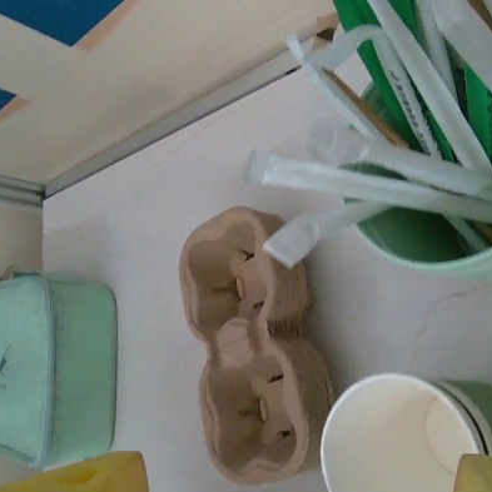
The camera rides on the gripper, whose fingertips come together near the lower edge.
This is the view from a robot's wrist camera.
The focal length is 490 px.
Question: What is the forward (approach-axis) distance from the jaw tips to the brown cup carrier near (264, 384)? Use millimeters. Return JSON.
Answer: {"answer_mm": 271}

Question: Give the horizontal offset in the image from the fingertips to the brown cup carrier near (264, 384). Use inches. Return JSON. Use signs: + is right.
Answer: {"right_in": -1.1}

